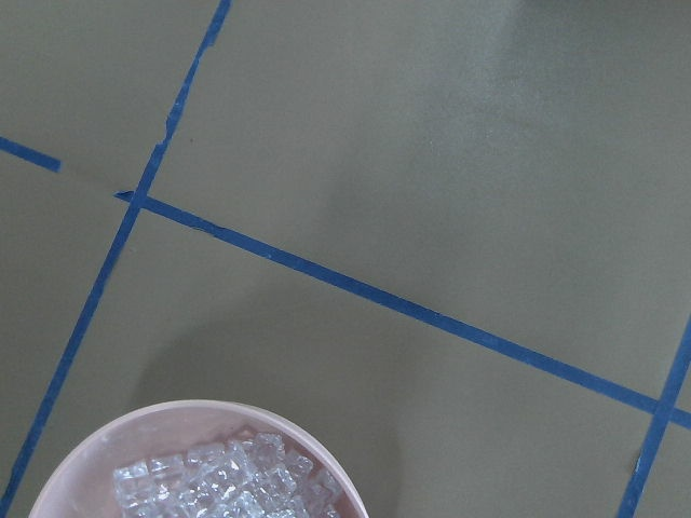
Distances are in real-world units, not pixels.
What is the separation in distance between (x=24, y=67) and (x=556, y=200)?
0.433m

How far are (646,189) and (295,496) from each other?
12.44 inches

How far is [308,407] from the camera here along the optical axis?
357 millimetres

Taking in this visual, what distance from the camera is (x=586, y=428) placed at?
337 millimetres

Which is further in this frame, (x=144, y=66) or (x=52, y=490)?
(x=144, y=66)

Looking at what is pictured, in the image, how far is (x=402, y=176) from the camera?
1.205ft

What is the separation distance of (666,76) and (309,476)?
0.373 m

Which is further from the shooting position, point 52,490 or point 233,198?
point 233,198

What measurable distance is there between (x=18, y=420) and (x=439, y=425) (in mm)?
314

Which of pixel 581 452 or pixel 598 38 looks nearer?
pixel 581 452

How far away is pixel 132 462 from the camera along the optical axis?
0.324 metres

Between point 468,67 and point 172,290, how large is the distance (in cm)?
27.7

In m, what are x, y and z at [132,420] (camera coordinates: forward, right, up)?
(0.271, -0.117, -0.089)

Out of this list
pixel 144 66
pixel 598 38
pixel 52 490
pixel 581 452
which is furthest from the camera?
pixel 144 66

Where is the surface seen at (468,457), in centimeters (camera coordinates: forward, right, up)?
(34.2, 8.3, -13.7)

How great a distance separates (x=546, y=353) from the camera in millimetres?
345

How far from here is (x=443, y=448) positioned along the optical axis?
0.344 m

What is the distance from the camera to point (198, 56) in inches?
15.48

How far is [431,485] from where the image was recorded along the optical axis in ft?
1.124

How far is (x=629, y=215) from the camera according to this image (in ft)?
1.144

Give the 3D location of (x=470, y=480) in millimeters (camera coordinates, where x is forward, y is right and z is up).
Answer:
(340, 84, -153)

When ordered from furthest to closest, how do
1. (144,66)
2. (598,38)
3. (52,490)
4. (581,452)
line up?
(144,66)
(598,38)
(581,452)
(52,490)

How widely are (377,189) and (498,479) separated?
0.219 metres
